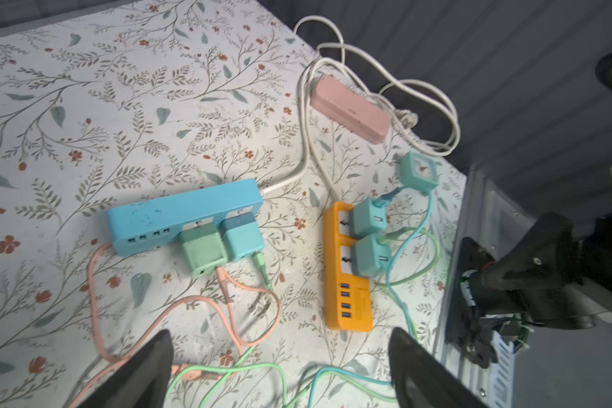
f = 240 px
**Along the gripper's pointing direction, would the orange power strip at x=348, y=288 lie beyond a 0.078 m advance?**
yes

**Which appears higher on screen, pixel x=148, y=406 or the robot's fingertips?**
the robot's fingertips

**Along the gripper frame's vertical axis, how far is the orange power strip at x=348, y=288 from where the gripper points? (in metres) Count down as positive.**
+0.131

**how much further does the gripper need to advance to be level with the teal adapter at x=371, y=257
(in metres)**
0.158

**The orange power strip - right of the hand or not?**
yes

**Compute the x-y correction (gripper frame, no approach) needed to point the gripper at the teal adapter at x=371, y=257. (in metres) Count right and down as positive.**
+0.108, +0.087

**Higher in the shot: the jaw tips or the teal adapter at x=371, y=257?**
the teal adapter at x=371, y=257

